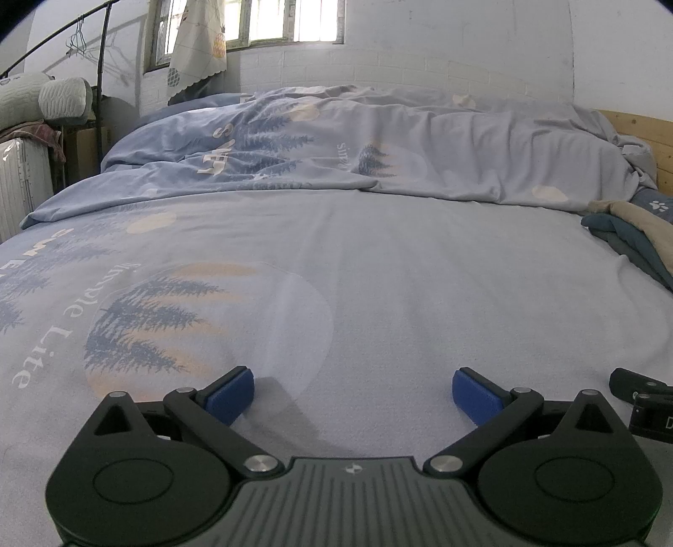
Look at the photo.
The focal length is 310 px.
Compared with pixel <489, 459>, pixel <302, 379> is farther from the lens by 100 millimetres.
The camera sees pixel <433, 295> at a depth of 224 millimetres.
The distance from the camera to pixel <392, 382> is 159 millimetres.
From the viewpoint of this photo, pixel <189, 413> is 79 millimetres away.
